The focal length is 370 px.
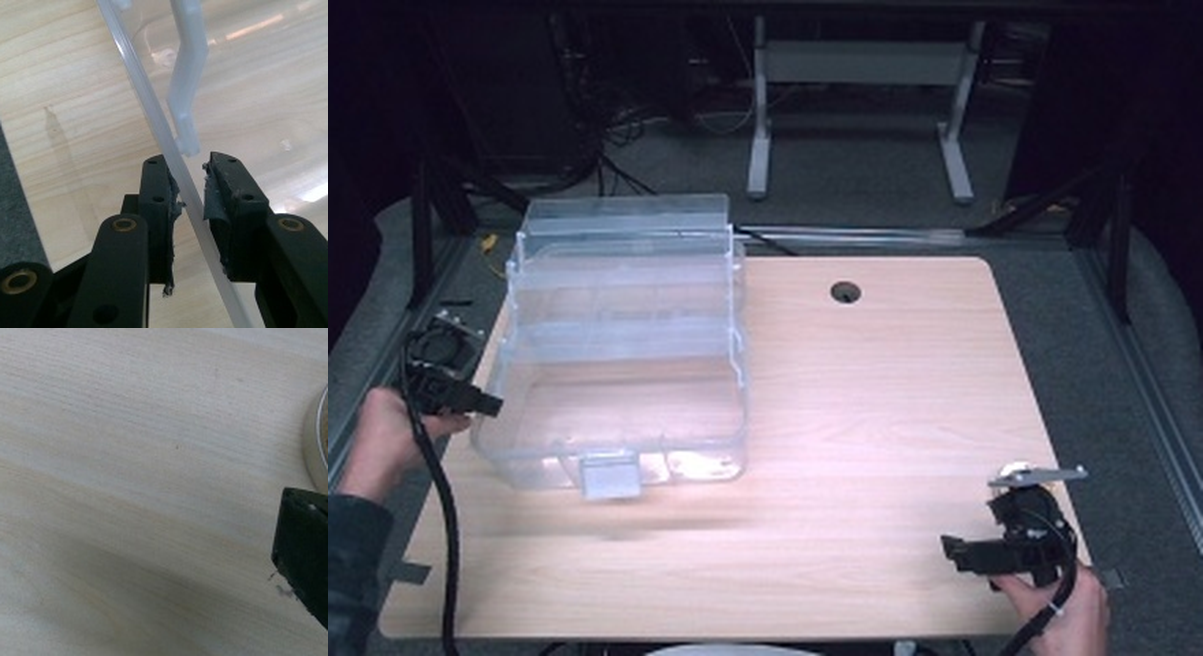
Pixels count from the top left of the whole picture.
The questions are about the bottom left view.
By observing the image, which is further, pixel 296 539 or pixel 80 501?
pixel 80 501

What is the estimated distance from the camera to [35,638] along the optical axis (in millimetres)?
131

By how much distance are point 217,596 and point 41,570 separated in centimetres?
6.6

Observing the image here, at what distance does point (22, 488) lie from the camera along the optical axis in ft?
0.465

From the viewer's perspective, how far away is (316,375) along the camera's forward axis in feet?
0.528

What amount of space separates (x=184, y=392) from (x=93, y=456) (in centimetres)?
4.6

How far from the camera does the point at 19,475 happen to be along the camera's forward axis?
0.142 metres

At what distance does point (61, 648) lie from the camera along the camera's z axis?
131 millimetres

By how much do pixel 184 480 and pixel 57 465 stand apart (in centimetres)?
5.1

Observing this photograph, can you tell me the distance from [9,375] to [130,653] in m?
0.124

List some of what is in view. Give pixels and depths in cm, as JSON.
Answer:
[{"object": "bench", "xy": [74, 408], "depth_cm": 15.0}]

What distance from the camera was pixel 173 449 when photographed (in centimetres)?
15.0

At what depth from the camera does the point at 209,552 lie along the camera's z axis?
14.3 cm

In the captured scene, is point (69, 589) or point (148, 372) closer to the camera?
point (69, 589)

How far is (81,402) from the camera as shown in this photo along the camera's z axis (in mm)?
151

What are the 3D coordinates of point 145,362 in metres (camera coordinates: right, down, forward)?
(-0.008, -0.056, 0.156)

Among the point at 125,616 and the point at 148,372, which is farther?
the point at 148,372

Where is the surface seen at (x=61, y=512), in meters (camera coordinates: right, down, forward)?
(-0.041, 0.008, 0.141)
